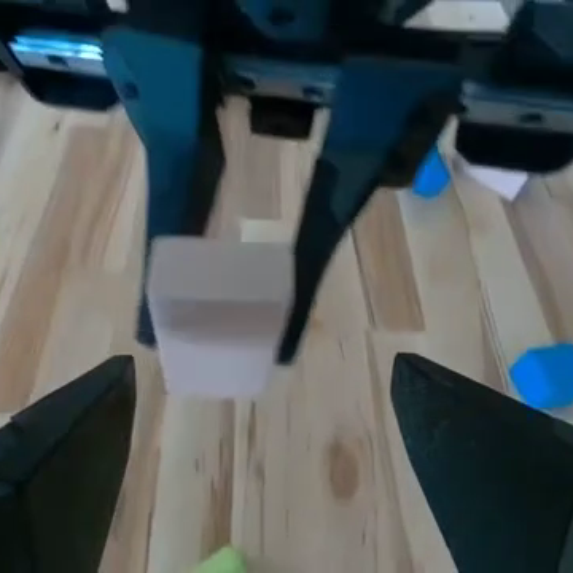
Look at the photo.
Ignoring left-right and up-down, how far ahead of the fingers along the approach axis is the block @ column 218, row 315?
11 millimeters in the pointing direction.
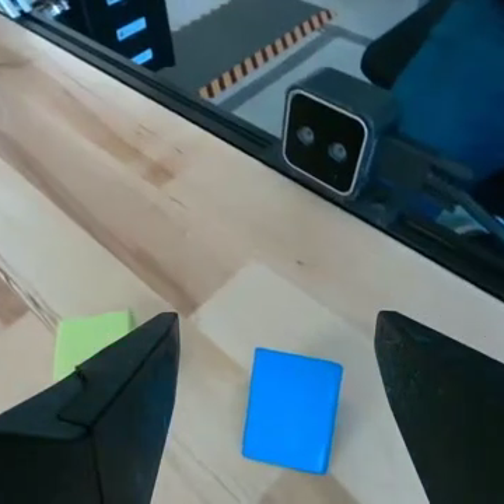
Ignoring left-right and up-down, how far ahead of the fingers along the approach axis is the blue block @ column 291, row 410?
27 millimeters in the pointing direction.
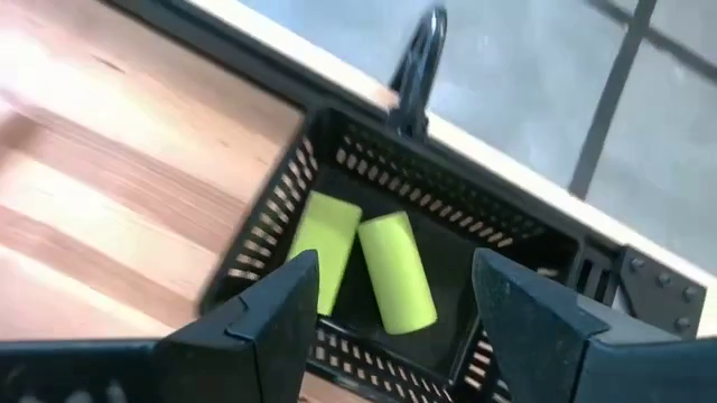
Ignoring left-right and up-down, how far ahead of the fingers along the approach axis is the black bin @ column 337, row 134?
88 millimeters in the pointing direction.
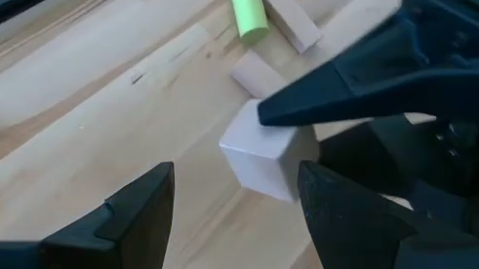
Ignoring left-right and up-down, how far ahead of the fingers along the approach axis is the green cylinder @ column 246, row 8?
225 millimeters in the pointing direction.
